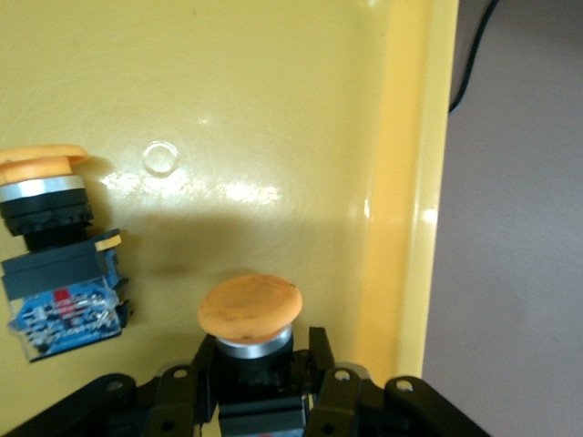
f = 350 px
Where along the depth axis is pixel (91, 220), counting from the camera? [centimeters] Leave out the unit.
16.0
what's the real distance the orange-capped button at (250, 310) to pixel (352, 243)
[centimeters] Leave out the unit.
8.0
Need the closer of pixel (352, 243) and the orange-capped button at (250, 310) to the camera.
orange-capped button at (250, 310)
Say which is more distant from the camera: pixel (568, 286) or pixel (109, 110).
pixel (568, 286)
